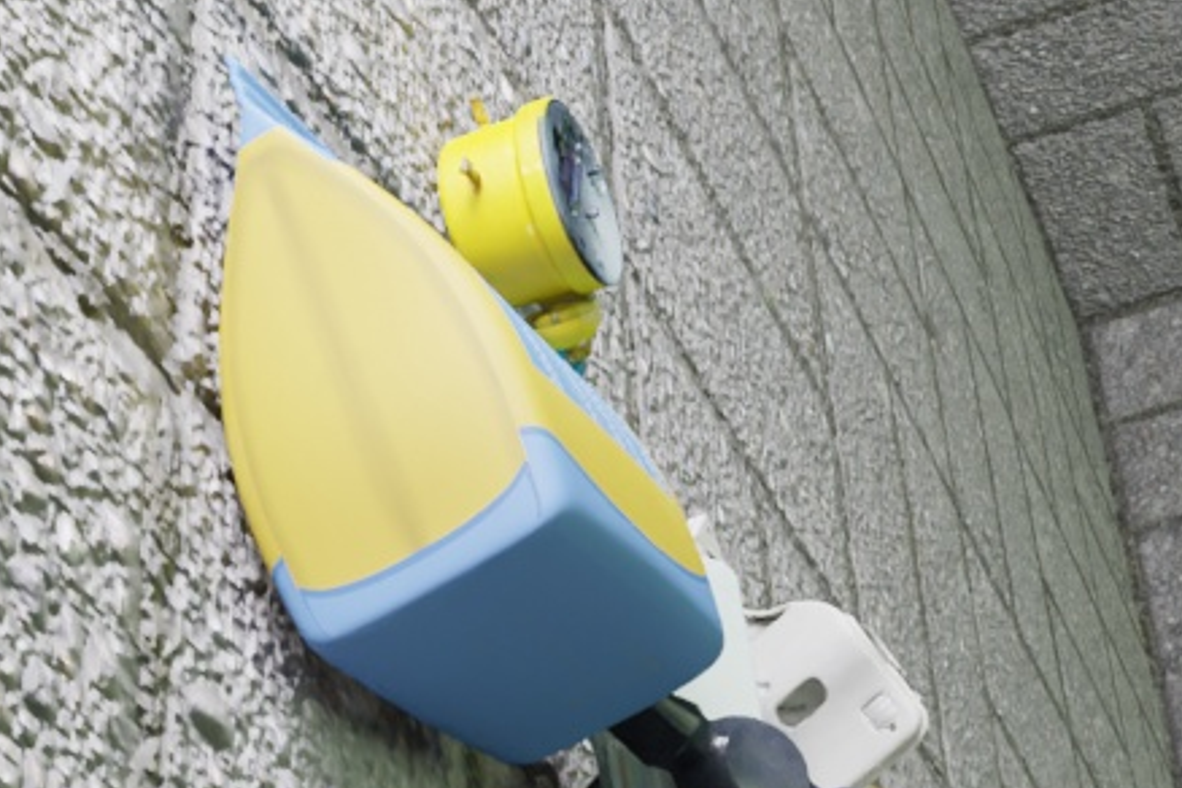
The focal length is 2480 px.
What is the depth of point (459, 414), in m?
0.77
